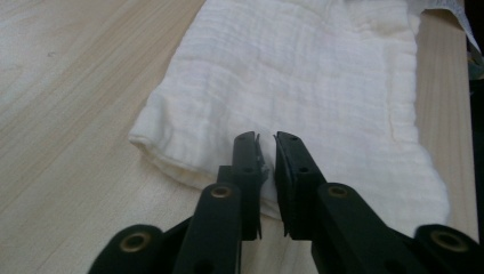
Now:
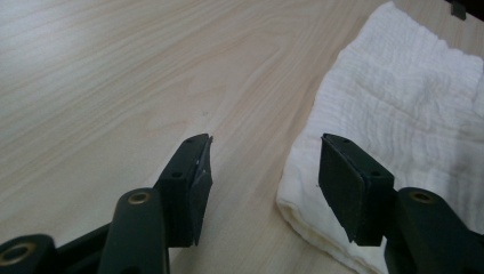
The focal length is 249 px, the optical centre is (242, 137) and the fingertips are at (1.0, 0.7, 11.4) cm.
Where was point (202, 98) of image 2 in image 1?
[50, 37]
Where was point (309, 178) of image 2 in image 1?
[178, 106]
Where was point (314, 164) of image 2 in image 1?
[184, 90]
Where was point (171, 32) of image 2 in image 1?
out of view
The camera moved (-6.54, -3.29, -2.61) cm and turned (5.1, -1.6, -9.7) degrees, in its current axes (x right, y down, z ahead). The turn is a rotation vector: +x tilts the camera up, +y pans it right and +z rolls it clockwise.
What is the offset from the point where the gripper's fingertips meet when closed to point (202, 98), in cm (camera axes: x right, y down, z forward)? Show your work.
Same point in image 1: (50, 37)
Lens distortion: small
Without the rotation = (50, 37) rotated by (-5.1, 1.6, 9.7) degrees = (84, 35)
Parallax in x = 84 - 202 = -118 px
Pixels from centre = 84 - 242 = -158 px
Depth = (focal length * move right - pixels from centre * move ahead) / parallax = (249 * (-6.54) - (-158) * (-2.61)) / (-118) = (-1628.46 - 412.38) / (-118) = -2040.84 / (-118) = 17.3 cm
Right of the camera = (x - centre x) * depth / focal length = (202 - 242) * 17.3 / 249 = -2.8 cm
Down from the camera = (y - centre y) * depth / focal length = (98 - 137) * 17.3 / 249 = -2.7 cm
From the fingertips = (right, down, depth) - fingertips = (-2.8, -2.7, 17.3) - (1.0, 0.7, 11.4) = (-3.8, -3.4, 5.9) cm
Between the fingers? no
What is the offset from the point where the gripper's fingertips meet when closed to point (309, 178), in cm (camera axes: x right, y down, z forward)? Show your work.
Same point in image 1: (178, 106)
Lens distortion: small
Without the rotation = (178, 106) rotated by (-5.1, 1.6, 9.7) degrees = (190, 119)
Parallax in x = 190 - 309 = -119 px
Pixels from centre = 190 - 242 = -52 px
Depth = (focal length * move right - pixels from centre * move ahead) / parallax = (249 * (-6.54) - (-52) * (-2.61)) / (-119) = (-1628.46 - 135.72) / (-119) = -1764.18 / (-119) = 14.8 cm
Right of the camera = (x - centre x) * depth / focal length = (309 - 242) * 14.8 / 249 = 4.0 cm
Down from the camera = (y - centre y) * depth / focal length = (178 - 137) * 14.8 / 249 = 2.4 cm
From the fingertips = (right, down, depth) - fingertips = (4.0, 2.4, 14.8) - (1.0, 0.7, 11.4) = (3.0, 1.7, 3.4) cm
Between the fingers? no
